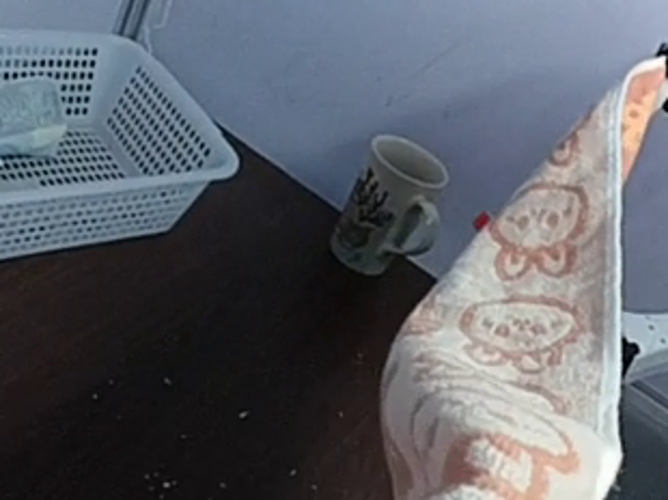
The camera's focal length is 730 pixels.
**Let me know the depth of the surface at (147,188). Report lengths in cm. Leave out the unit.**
61.0

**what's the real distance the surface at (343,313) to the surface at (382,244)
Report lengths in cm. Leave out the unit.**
9.3

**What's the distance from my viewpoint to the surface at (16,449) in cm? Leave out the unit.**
47.4

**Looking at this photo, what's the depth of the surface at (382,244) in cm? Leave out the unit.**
79.3

